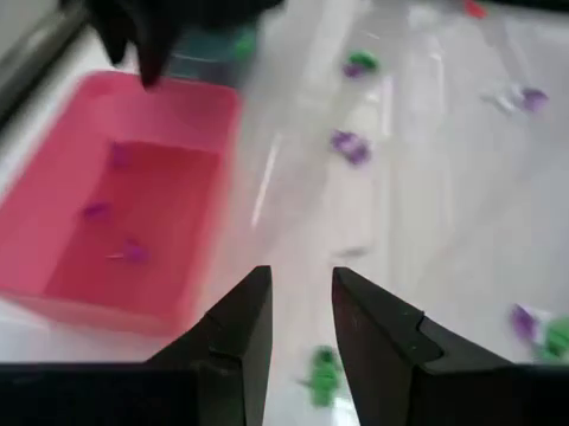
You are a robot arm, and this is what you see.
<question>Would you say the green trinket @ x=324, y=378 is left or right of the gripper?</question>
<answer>right</answer>
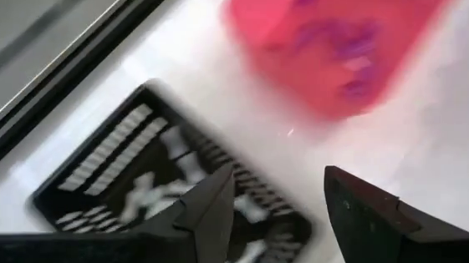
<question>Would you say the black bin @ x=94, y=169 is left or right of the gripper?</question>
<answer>left</answer>
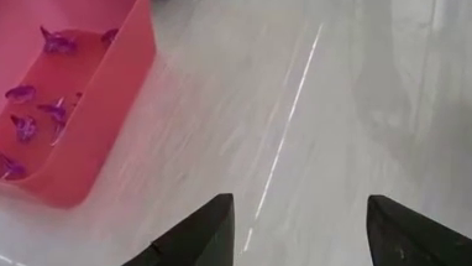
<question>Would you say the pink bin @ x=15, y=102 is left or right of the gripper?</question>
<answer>left</answer>
